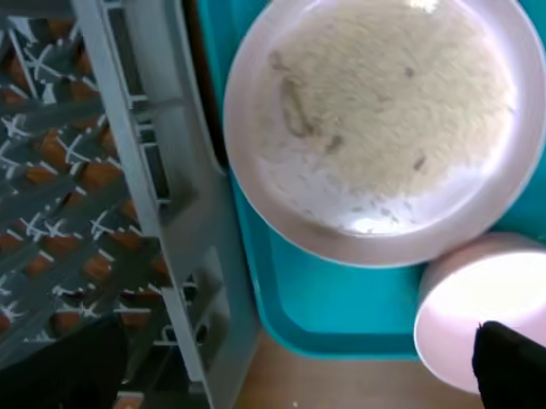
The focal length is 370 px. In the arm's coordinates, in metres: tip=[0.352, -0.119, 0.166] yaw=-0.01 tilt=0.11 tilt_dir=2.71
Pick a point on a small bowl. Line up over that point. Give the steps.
Small bowl: at (507, 282)
Spot straight below the gripper: (326, 159)
Offset right in the picture ≈ 0.132 m
Offset up in the picture ≈ -0.084 m
Picture right, in the arm's axes = (cos(yaw), sin(yaw)) = (cos(-0.01), sin(-0.01)) = (1.000, -0.010)
Picture up, in the arm's axes = (-sin(yaw), cos(yaw)) = (0.010, 1.000)
Move = offset right * picture right + offset up * picture up = 0.132 * (1.000, -0.010) + (-0.084) * (0.010, 1.000) = (0.131, -0.085) m
New position = tip + move = (0.352, -0.119) + (0.131, -0.085) = (0.483, -0.204) m
Length of the move = sqrt(0.131^2 + (-0.085)^2) = 0.156 m
Lined up to begin with (within 0.02 m)? 0.156 >= 0.02, so no
